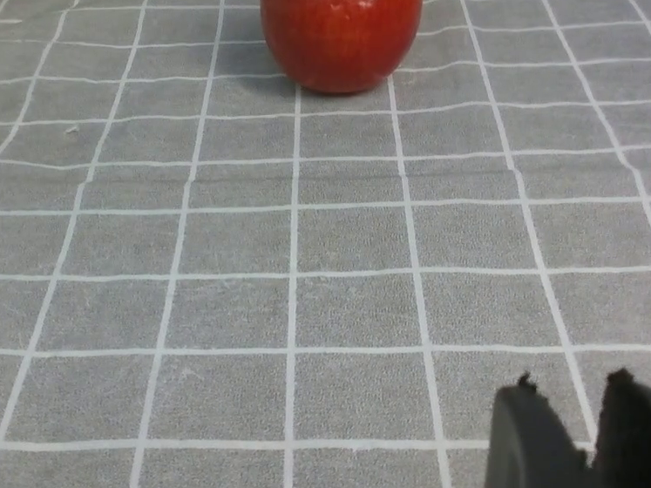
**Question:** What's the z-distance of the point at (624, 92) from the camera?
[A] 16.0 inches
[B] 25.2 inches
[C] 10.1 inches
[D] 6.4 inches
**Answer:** [A]

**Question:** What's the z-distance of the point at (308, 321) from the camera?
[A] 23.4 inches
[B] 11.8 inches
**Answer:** [B]

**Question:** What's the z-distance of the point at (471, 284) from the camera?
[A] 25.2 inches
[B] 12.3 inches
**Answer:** [B]

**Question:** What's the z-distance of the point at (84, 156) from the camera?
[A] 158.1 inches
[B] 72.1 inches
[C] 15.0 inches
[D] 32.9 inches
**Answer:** [C]

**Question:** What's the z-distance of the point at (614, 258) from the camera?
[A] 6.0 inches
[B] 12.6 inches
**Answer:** [B]

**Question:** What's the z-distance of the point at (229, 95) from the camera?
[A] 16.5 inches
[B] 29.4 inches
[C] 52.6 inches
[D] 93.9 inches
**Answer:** [A]

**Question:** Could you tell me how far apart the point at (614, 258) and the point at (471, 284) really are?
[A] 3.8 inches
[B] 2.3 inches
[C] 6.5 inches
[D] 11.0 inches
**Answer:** [B]

